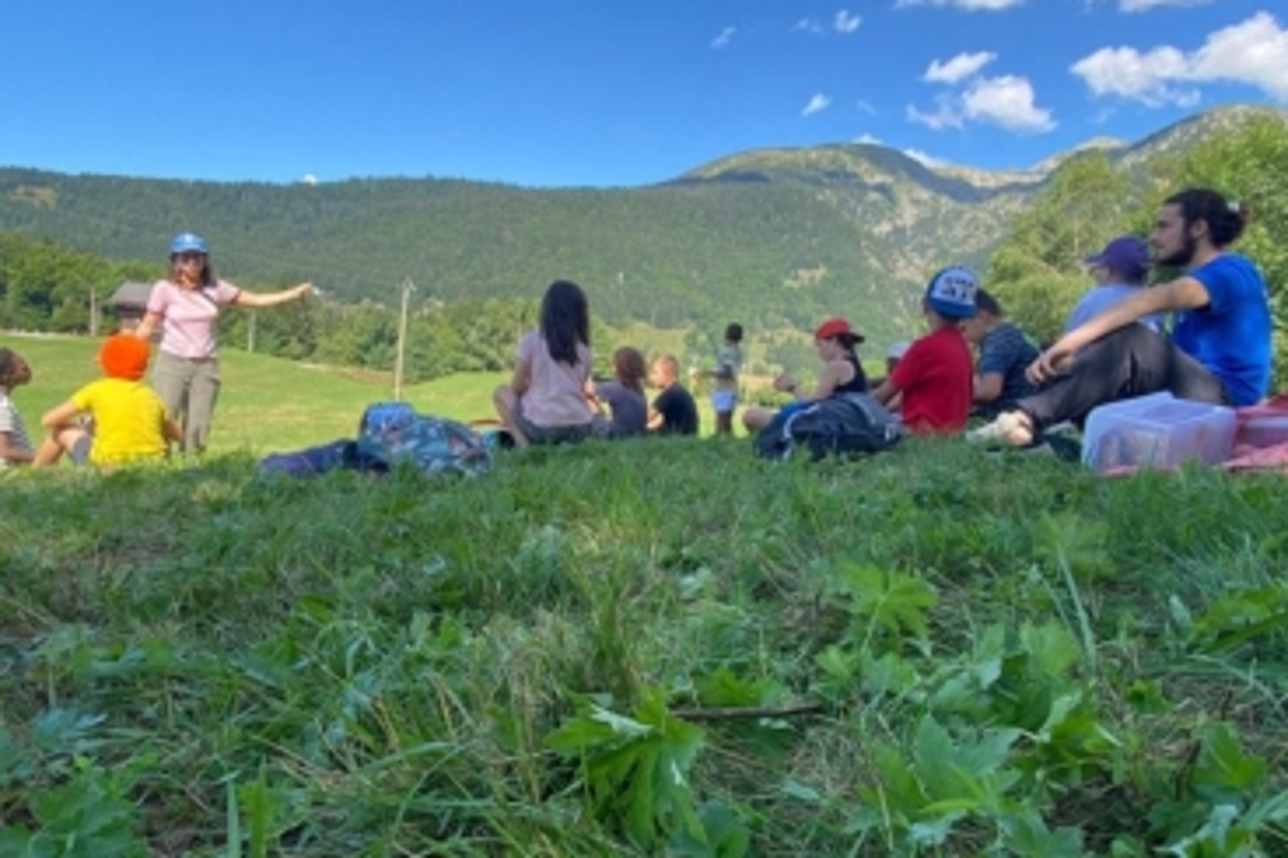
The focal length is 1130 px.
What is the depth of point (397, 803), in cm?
117.7
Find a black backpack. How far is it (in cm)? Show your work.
Location: (831, 429)
Edges: (757, 439), (897, 421)
Apparent span = √((897 − 757)² + (439 − 421)²) = 141 px
Physical span ≈ 42.4 cm
Depth = focal length × physical span ÷ apparent span = 1130 × 42.4 ÷ 141 = 339.8 cm
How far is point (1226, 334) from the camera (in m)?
3.27
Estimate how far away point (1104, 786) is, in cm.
116.1
